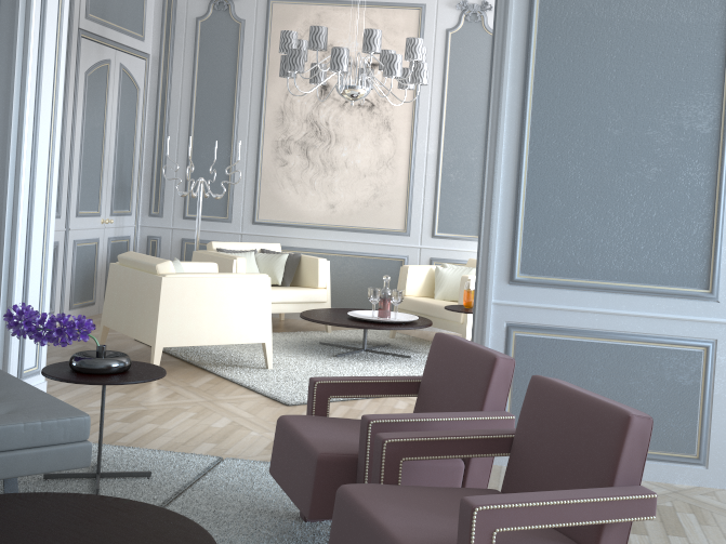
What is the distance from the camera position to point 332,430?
290 centimetres

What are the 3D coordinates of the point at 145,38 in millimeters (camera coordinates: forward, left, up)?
(7753, 1758, 1892)

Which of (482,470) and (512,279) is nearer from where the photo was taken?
(482,470)

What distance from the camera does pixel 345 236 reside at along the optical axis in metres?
7.70

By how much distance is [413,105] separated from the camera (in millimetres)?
7523

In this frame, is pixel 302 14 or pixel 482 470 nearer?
pixel 482 470

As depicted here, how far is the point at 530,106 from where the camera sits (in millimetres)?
3805

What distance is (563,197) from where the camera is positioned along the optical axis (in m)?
3.81

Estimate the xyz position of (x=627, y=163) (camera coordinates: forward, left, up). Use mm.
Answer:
(3758, -1052, 430)

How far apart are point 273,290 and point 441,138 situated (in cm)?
184

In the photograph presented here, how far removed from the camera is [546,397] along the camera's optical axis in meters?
2.43

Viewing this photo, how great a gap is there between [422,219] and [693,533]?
15.0 ft

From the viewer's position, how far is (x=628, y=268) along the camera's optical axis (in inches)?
149

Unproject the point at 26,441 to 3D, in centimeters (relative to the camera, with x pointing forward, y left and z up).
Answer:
(277, 94, -47)

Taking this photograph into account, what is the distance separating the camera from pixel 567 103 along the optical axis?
378 cm

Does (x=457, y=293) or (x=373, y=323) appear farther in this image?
(x=457, y=293)

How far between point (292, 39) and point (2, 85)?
2.25 meters

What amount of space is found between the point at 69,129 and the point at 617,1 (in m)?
4.27

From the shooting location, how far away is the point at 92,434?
406 centimetres

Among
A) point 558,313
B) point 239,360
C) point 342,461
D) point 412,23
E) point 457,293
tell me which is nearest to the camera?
point 342,461

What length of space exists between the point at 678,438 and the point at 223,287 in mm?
2660

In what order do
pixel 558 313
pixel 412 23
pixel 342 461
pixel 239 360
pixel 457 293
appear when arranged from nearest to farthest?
pixel 342 461 → pixel 558 313 → pixel 239 360 → pixel 457 293 → pixel 412 23

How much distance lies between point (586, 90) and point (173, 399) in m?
2.47
